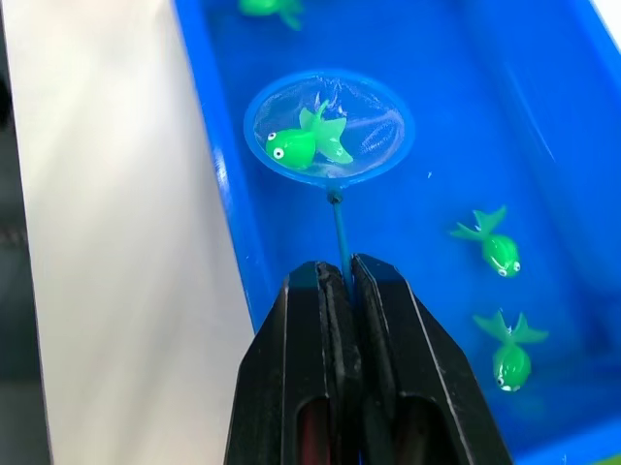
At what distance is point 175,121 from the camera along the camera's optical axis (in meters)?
0.244

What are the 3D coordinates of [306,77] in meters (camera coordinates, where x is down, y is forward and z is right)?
(-0.071, 0.176, -0.002)

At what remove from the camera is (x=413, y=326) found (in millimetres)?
64

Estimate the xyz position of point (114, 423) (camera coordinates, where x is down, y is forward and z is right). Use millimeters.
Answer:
(103, 198, -103)

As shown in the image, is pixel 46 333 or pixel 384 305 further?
pixel 46 333

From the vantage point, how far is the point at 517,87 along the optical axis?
9.08 inches

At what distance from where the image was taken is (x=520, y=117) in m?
0.231

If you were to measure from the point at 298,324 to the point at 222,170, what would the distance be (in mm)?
117

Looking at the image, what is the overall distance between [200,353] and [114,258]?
0.076 m

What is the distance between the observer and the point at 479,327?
0.646 ft

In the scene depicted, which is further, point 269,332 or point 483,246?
point 483,246

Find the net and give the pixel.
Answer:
(329,129)

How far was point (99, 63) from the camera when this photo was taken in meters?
0.256

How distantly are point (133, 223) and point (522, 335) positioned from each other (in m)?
0.227

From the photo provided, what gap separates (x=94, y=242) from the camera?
22.3 cm

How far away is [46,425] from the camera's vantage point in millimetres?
183

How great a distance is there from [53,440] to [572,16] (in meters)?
0.347
